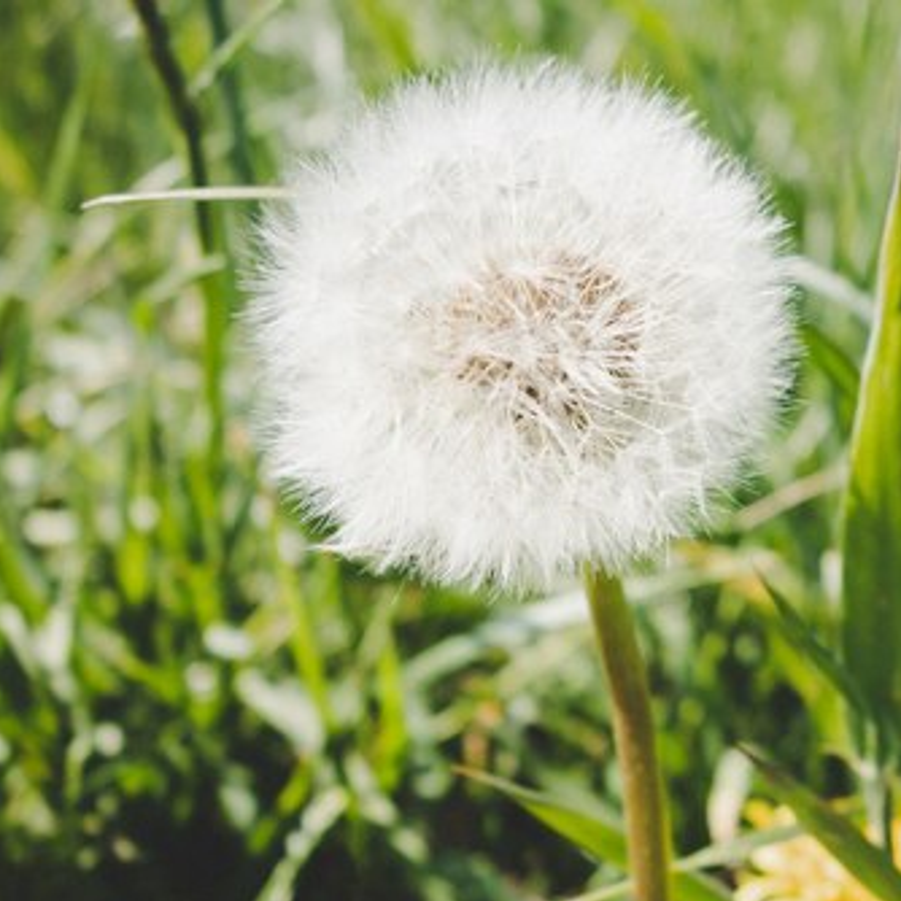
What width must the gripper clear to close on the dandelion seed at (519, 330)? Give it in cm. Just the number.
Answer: 4.7
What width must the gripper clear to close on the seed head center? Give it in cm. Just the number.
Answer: 2.0
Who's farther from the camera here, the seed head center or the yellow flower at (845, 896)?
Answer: yellow flower
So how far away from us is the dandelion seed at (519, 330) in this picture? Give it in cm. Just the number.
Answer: 18.4
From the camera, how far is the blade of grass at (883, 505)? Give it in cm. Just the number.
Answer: 19.5
